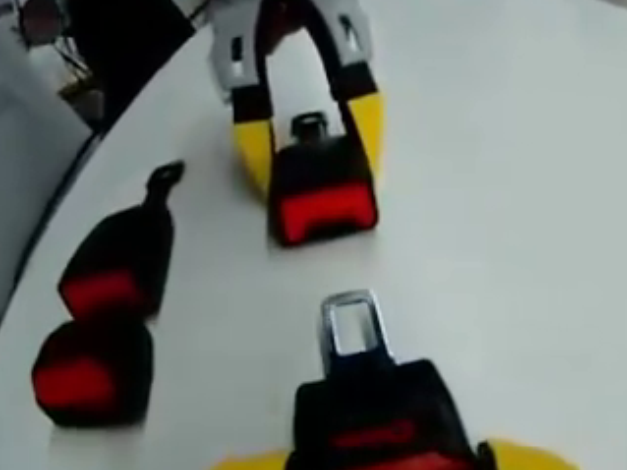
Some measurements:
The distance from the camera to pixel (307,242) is 21cm.
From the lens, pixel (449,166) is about 24cm away.
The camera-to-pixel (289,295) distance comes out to 18cm.
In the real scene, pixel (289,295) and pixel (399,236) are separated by 6cm, point to point.
